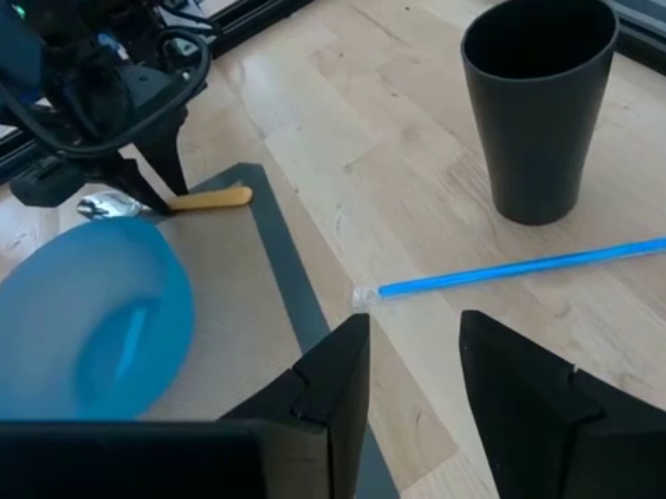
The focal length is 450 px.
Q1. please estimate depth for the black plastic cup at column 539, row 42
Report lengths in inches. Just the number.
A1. 10.4

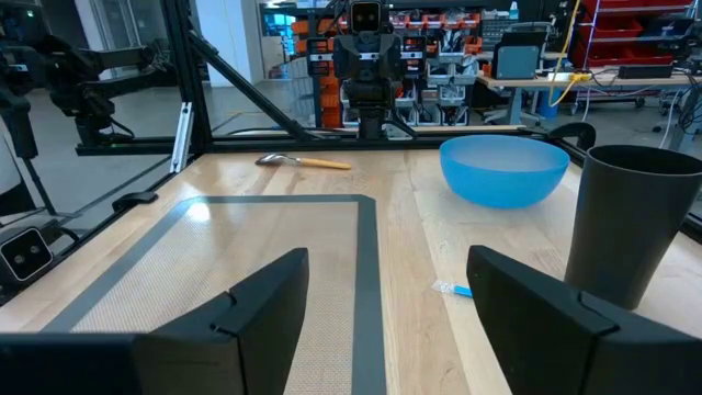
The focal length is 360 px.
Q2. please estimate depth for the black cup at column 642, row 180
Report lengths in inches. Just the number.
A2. 9.8

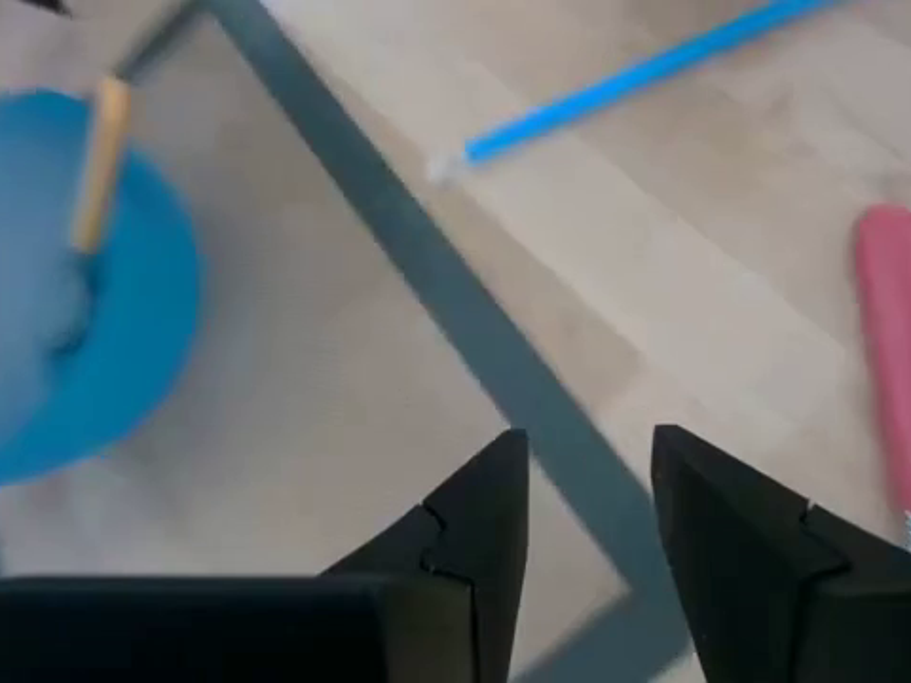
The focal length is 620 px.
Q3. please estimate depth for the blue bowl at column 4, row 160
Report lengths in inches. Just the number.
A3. 11.3

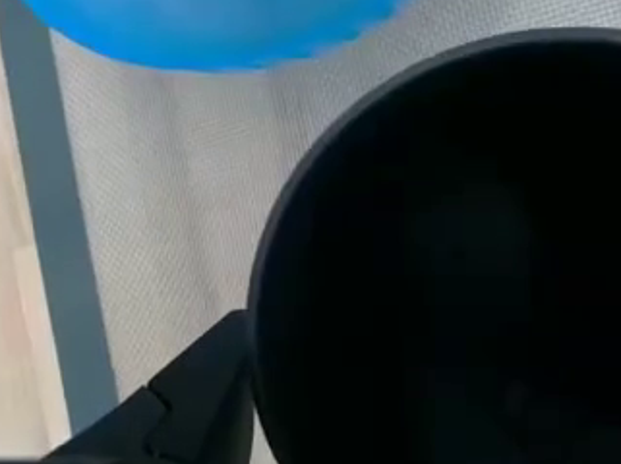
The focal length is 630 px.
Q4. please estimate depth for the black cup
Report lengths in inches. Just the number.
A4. 5.4

